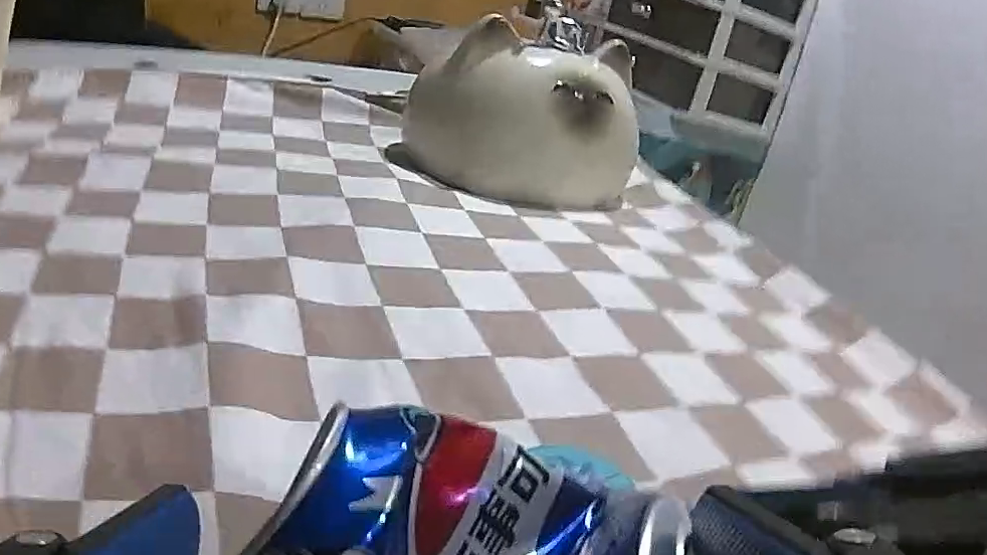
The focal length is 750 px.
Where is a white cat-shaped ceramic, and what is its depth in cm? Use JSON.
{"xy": [517, 121], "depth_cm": 48.3}
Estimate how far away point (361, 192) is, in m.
0.45
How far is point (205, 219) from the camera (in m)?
0.37
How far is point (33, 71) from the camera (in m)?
0.51
